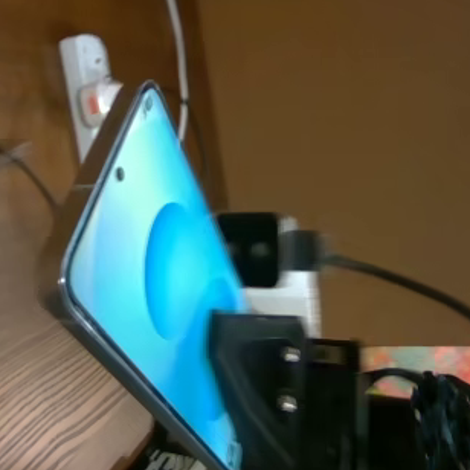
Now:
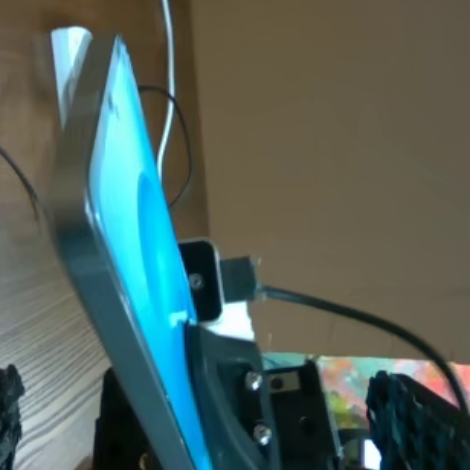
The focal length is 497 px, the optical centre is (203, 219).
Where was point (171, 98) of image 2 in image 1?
[184, 102]
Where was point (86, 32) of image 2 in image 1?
[94, 40]
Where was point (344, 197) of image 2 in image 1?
[364, 185]
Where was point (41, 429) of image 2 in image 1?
[74, 431]
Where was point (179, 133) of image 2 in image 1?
[190, 133]
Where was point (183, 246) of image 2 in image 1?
moved
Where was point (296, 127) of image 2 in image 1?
[311, 118]
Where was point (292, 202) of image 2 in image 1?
[312, 194]
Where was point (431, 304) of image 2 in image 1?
[462, 288]
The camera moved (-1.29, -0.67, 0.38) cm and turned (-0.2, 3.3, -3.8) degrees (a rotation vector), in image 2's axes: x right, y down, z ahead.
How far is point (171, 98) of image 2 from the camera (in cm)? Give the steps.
Same point in image 1: (184, 102)
Lens distortion: small
Corrected for the turn = (184, 102) rotated by (0.2, -3.3, 3.8) degrees = (163, 98)
Disparity in x = 163 - 171 = -8 px, too small to triangulate
Depth ≈ 81.2 cm
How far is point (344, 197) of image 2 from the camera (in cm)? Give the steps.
Same point in image 1: (364, 185)
Lens distortion: small
Corrected for the turn = (364, 185) rotated by (0.2, -3.3, 3.8) degrees = (335, 193)
Disparity in x = 335 - 344 = -9 px, too small to triangulate
Depth ≈ 87.1 cm
